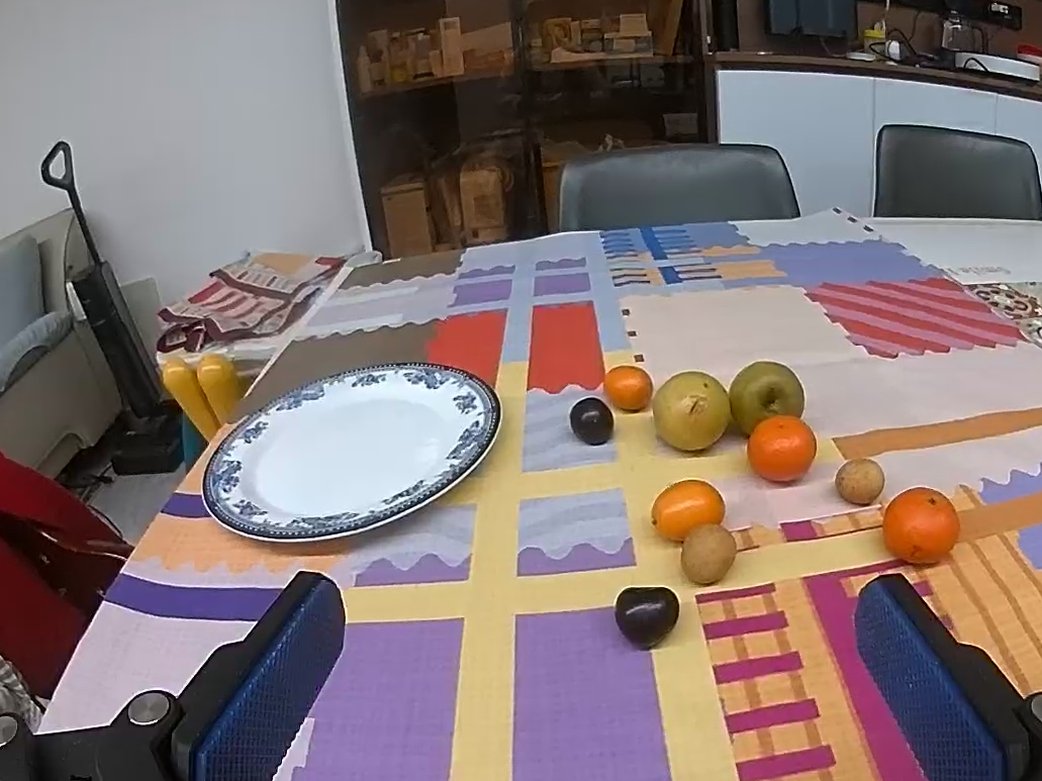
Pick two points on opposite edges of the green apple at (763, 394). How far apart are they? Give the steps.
Actual span ~ 4.7 cm
Endpoints: (730, 405), (800, 382)
Span in pixels = sqrt((800 - 730)**2 + (405 - 382)**2) = 74 px
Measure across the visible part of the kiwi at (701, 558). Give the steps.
Actual span ~ 2.9 cm
Endpoints: (686, 574), (729, 531)
Span in pixels = sqrt((729 - 686)**2 + (574 - 531)**2) = 61 px
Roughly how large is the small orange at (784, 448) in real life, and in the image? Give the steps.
Actual span ~ 4.0 cm
Endpoints: (748, 443), (815, 454)
Span in pixels = sqrt((815 - 748)**2 + (454 - 443)**2) = 68 px
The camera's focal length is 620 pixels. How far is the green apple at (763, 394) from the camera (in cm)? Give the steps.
Depth = focal length * actual span / span in pixels = 620 * 4.7 / 74 = 39.4 cm
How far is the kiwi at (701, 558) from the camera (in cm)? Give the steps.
Depth = focal length * actual span / span in pixels = 620 * 2.9 / 61 = 29.5 cm
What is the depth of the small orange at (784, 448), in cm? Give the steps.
Depth = focal length * actual span / span in pixels = 620 * 4.0 / 68 = 36.5 cm
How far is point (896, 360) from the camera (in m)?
0.475
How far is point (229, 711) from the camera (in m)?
0.066
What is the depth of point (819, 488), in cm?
34.7
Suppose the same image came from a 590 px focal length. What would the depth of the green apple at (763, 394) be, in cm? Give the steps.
Depth = focal length * actual span / span in pixels = 590 * 4.7 / 74 = 37.5 cm
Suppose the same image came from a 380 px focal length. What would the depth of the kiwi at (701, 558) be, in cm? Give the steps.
Depth = focal length * actual span / span in pixels = 380 * 2.9 / 61 = 18.1 cm
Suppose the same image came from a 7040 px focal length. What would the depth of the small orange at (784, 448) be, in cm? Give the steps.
Depth = focal length * actual span / span in pixels = 7040 * 4.0 / 68 = 414.1 cm
